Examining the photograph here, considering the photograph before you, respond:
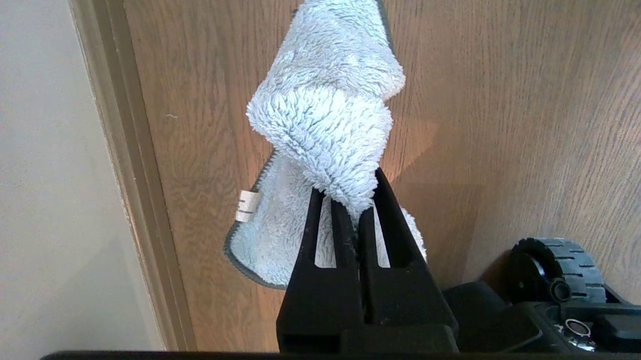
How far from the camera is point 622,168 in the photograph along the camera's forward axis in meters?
0.469

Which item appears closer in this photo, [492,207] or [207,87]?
[207,87]

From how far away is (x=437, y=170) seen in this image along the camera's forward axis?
0.481 meters

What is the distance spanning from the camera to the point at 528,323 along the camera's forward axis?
1.093 feet

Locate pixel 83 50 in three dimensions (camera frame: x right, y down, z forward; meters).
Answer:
(-0.259, -0.146, 0.352)

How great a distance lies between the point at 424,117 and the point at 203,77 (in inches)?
11.88

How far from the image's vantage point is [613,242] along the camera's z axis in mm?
522

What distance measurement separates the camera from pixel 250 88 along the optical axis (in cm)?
43.2

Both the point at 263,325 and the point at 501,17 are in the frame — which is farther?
the point at 263,325

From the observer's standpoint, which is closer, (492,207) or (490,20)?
(490,20)

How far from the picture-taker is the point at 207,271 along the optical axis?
22.29 inches

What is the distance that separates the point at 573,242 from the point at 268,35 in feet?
1.726

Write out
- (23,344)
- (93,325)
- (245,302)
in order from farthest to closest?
1. (245,302)
2. (93,325)
3. (23,344)

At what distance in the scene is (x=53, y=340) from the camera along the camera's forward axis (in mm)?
336

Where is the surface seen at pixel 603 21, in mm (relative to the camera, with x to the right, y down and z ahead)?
(348, -200, 397)

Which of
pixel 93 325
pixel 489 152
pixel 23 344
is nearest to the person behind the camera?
pixel 23 344

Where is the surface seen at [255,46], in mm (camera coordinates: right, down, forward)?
(-83, -173, 408)

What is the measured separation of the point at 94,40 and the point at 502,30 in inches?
19.05

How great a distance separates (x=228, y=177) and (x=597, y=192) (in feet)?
1.829

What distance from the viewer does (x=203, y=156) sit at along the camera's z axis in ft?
1.550

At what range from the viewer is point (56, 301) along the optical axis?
13.29 inches

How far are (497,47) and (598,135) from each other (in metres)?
0.200

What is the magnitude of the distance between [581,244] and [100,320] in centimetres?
71.4
